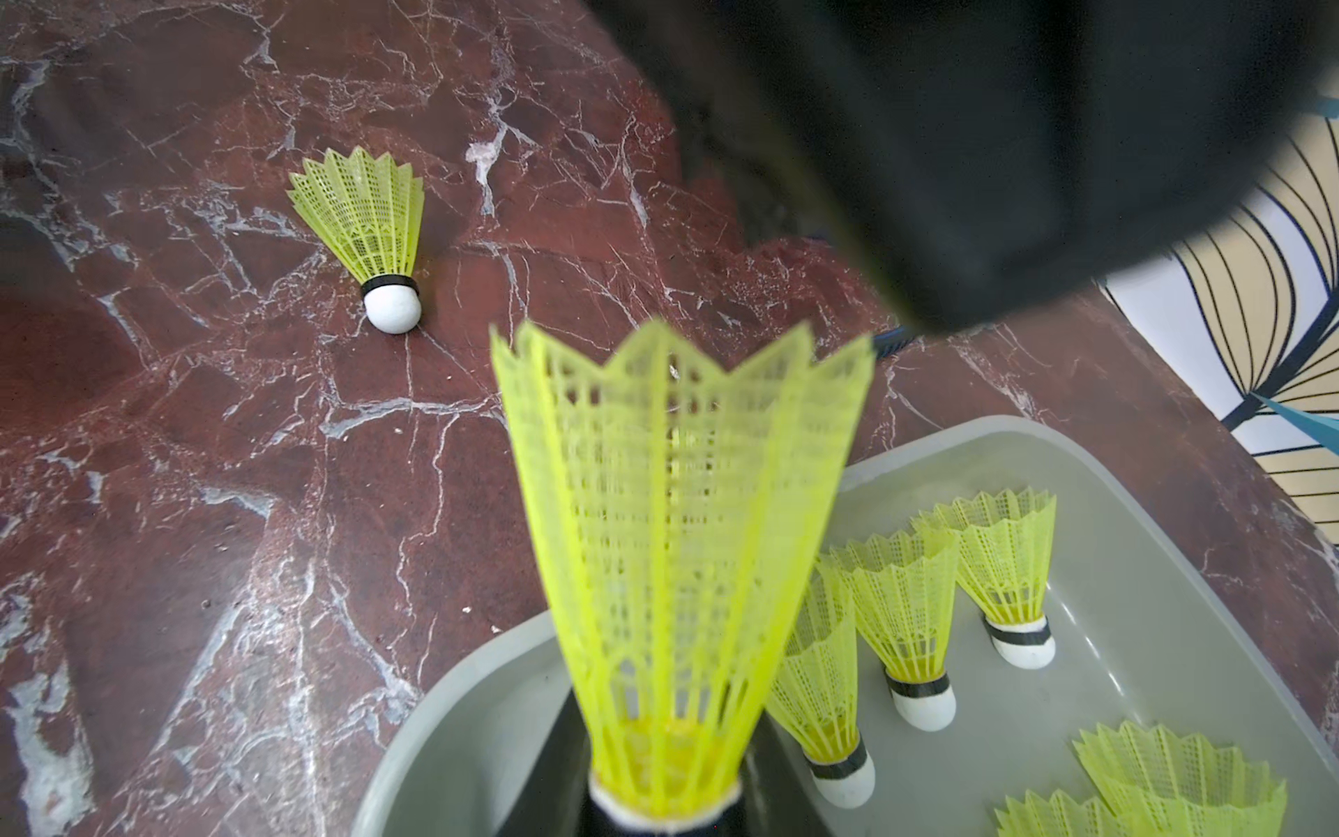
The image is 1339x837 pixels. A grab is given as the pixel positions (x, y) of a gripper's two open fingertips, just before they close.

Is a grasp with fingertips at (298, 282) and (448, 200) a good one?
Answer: No

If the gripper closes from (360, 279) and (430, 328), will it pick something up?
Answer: No

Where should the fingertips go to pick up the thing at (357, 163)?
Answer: [[317, 253], [436, 179]]

